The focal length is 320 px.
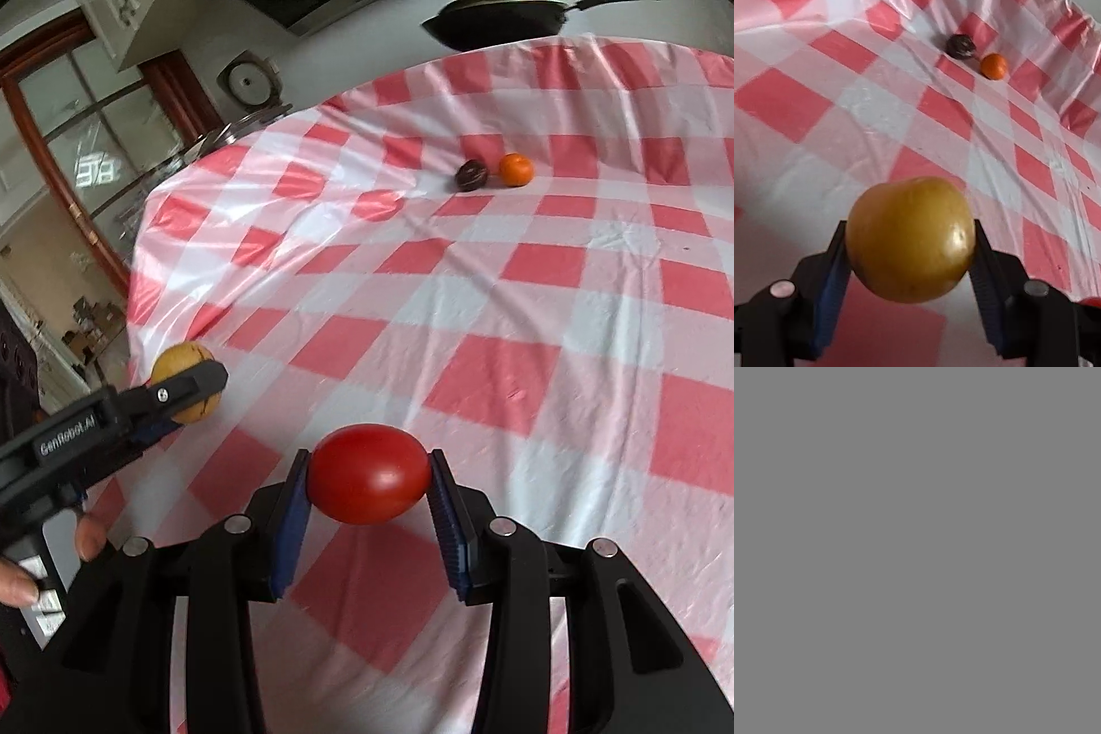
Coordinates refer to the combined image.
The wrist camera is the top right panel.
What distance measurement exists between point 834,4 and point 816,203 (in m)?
0.21

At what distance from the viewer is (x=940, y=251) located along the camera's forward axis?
8.9cm

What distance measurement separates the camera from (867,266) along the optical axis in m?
0.09

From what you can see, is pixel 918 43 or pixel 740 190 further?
pixel 918 43

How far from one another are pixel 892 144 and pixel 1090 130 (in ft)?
1.33

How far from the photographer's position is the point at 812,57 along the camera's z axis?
0.23 meters

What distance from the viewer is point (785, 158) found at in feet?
0.53

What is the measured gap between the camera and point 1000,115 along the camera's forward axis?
0.35 meters

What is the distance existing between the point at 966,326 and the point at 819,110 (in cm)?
16.0

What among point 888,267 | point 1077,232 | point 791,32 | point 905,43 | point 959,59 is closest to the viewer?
point 888,267

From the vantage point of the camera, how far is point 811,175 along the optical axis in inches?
6.42

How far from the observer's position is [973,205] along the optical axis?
22.0 centimetres

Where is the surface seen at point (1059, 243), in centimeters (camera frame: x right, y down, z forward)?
(12.2, 5.4, 25.0)

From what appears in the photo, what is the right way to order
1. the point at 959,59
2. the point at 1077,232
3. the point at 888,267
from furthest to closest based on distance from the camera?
the point at 959,59
the point at 1077,232
the point at 888,267

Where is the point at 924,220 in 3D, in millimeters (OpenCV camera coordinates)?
(2, 10, 89)

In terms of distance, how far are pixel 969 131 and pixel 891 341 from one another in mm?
207

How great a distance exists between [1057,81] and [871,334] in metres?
0.45

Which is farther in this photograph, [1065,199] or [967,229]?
[1065,199]

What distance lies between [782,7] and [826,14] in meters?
0.06

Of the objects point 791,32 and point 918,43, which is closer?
point 791,32

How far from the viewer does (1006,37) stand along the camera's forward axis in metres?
0.41

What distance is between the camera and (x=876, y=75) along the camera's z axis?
26.4cm

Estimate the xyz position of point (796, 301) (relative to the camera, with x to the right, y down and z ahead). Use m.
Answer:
(-0.031, 0.031, 0.073)
